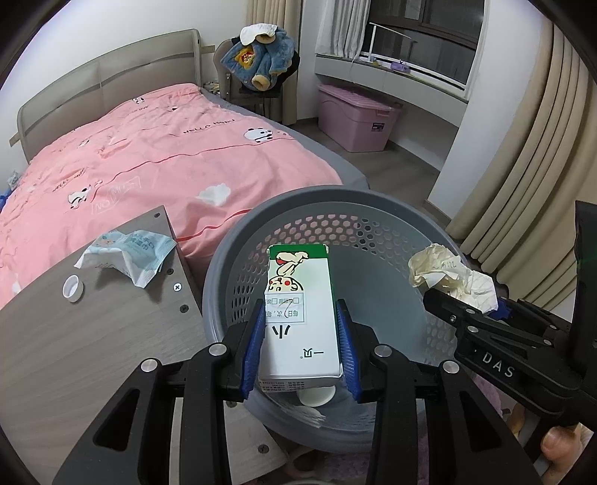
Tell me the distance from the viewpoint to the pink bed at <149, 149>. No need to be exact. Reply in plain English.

The pink bed at <149, 149> is at a depth of 17 inches.

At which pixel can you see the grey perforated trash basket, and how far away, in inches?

<373, 208>, 10 inches

